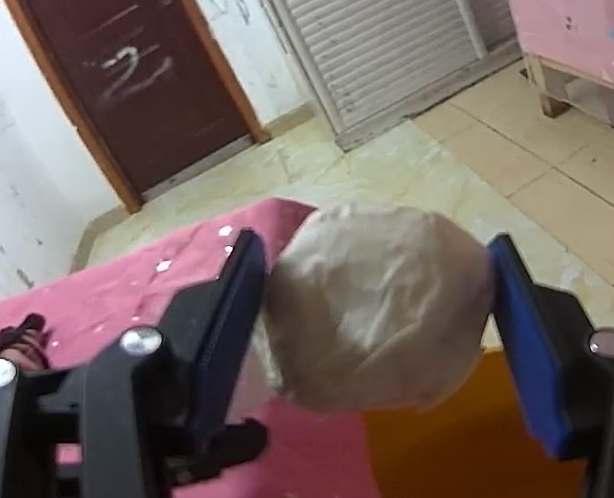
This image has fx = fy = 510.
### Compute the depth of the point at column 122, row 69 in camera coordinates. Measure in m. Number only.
2.414

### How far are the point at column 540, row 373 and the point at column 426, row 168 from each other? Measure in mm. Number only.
1752

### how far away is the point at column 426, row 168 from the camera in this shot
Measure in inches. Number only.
69.3

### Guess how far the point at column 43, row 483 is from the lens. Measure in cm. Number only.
7.1

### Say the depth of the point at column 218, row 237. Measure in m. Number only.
0.411

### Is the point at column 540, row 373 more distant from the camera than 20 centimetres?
no

